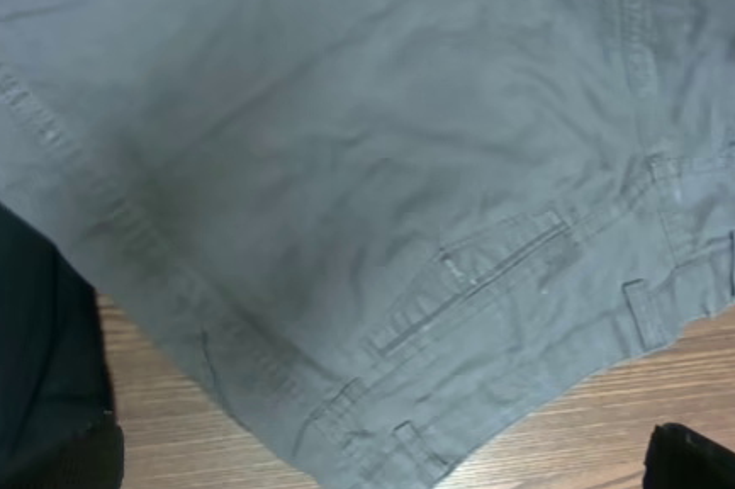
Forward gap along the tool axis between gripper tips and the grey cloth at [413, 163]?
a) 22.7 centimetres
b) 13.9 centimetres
a

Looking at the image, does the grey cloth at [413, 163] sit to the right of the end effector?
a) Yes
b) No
a

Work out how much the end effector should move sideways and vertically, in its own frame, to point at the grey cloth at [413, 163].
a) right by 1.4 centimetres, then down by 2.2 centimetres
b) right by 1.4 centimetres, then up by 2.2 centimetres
a

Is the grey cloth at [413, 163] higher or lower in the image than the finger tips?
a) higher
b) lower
a

